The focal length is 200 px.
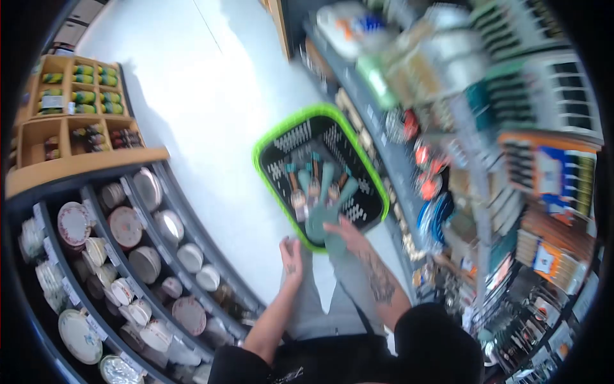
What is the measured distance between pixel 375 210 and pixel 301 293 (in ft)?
1.398

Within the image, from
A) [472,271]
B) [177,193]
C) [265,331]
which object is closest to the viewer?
[265,331]

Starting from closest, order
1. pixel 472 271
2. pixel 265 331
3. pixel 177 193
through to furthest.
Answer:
1. pixel 265 331
2. pixel 472 271
3. pixel 177 193

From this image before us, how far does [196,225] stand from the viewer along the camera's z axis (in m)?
1.086

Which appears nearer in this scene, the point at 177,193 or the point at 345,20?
the point at 345,20

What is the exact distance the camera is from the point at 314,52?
697 millimetres

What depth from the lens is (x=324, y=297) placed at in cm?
109.5

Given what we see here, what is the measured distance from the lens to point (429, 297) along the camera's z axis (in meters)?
1.173

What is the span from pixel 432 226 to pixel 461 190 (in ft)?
0.752

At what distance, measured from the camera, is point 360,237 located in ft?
1.794

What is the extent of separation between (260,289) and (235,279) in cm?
20.2

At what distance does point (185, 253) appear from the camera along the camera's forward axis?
3.076 ft

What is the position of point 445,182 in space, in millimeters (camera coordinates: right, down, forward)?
(546, -51, 648)

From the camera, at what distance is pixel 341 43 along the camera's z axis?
589mm

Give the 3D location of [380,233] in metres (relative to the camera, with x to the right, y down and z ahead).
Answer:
(0.459, 0.239, 1.176)

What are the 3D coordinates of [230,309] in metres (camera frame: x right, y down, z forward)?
(-0.497, 0.734, 1.047)

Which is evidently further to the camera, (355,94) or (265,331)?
(355,94)

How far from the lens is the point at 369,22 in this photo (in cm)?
56.4

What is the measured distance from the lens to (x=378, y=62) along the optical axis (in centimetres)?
58.8

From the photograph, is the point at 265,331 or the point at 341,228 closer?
the point at 265,331

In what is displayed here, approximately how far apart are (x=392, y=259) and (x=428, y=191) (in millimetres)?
732

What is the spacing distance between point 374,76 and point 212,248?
1.259m

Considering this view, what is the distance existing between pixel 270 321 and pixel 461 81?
0.707 m
